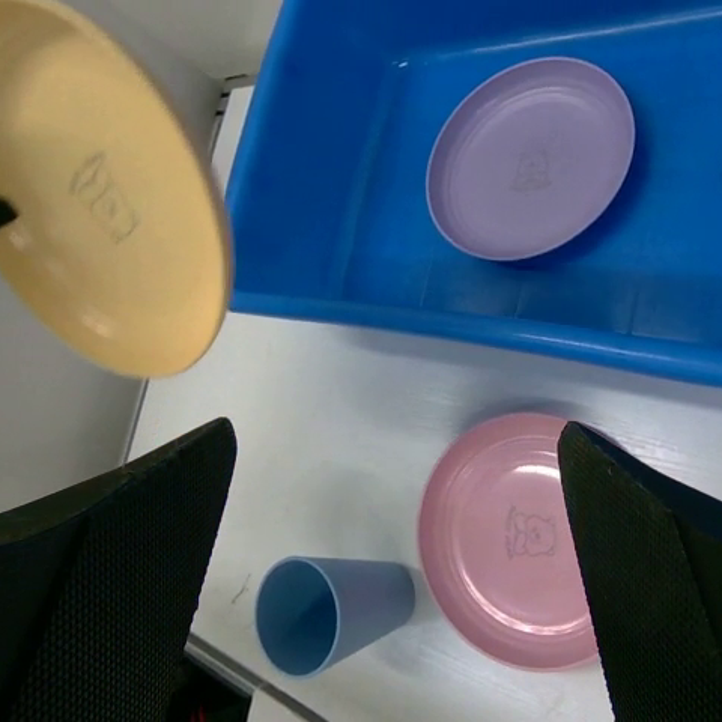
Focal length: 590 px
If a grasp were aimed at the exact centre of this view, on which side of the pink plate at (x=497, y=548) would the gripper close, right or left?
Left
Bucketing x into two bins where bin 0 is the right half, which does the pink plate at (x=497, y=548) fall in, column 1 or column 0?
Column 0
